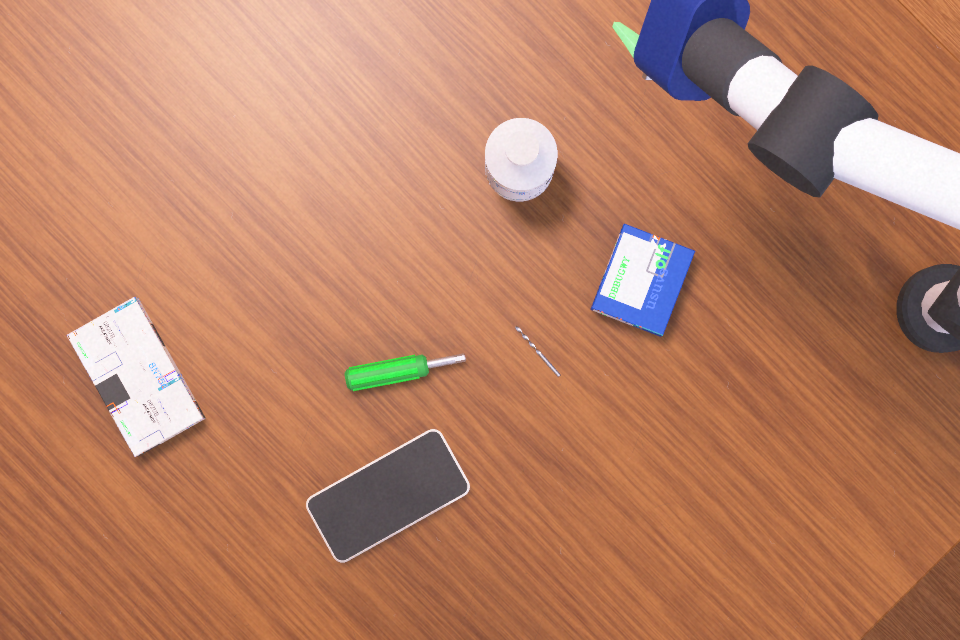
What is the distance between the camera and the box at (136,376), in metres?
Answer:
1.91
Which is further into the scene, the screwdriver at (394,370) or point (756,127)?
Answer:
screwdriver at (394,370)
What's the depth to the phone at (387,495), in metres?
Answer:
1.92
